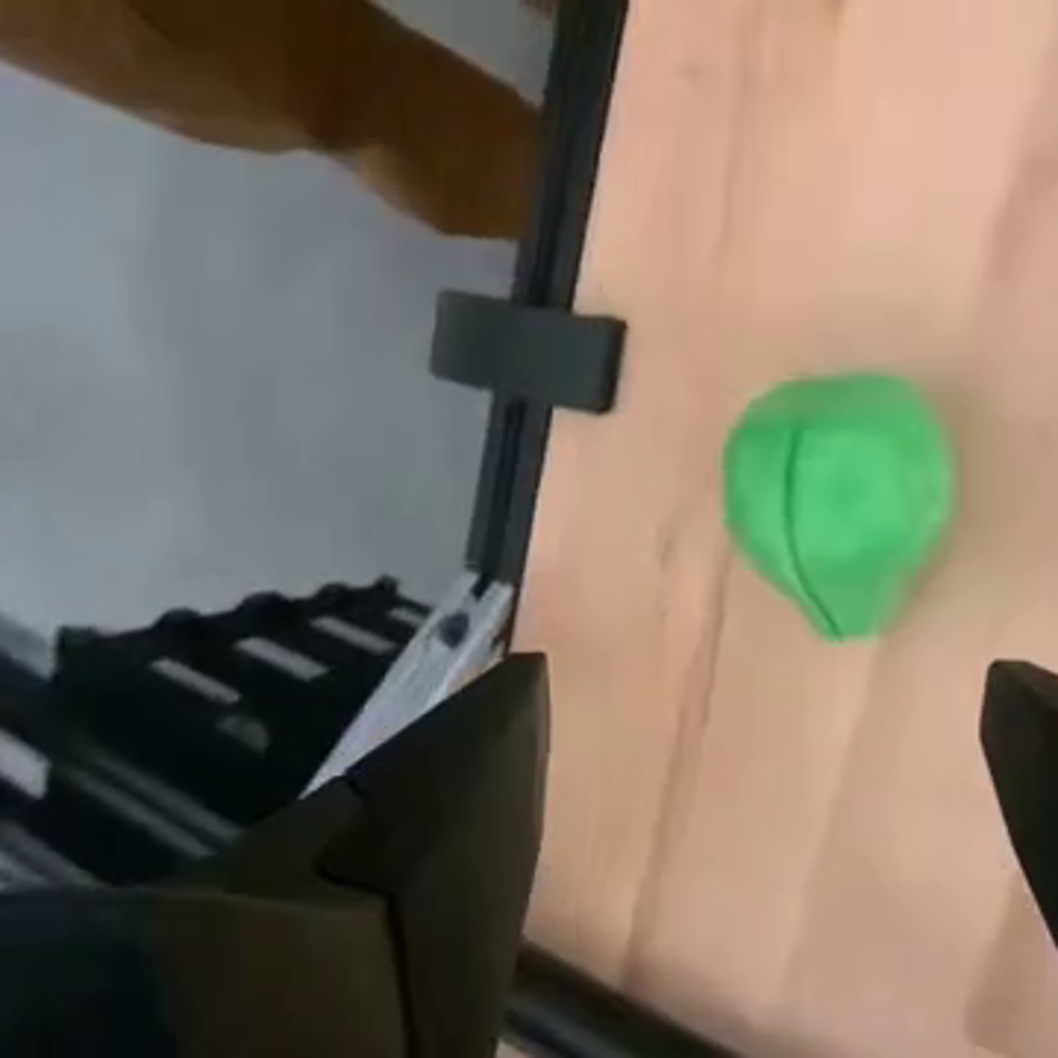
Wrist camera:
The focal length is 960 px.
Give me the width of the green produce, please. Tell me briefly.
About 0.047 m across.

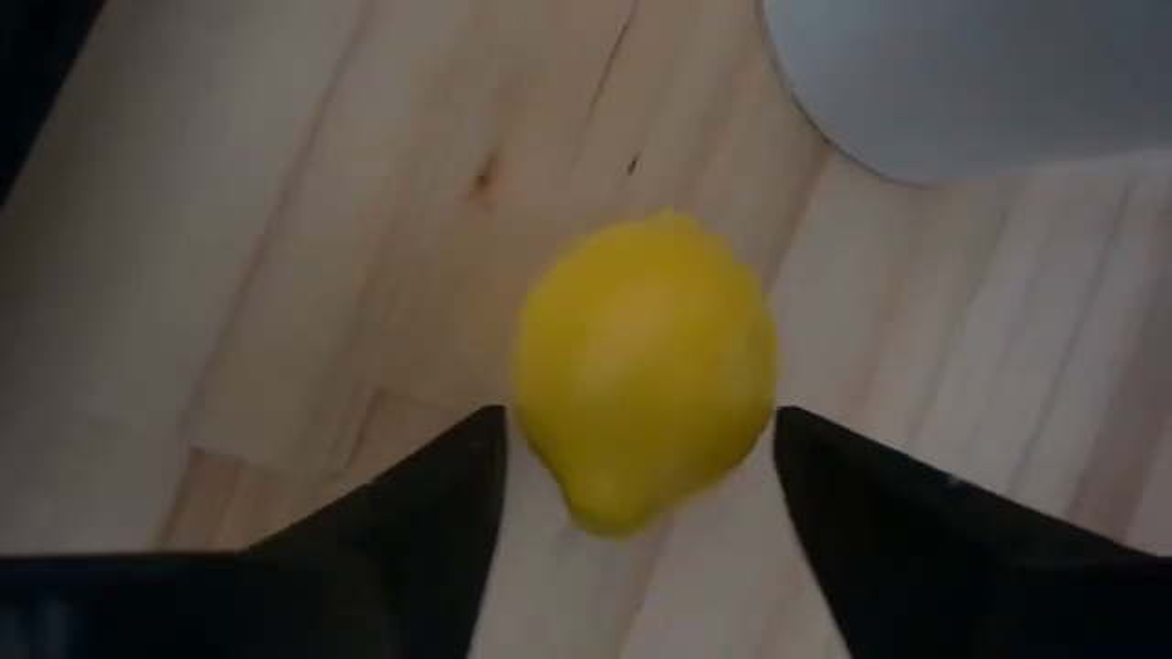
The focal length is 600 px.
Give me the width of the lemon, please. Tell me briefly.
About 0.049 m across.

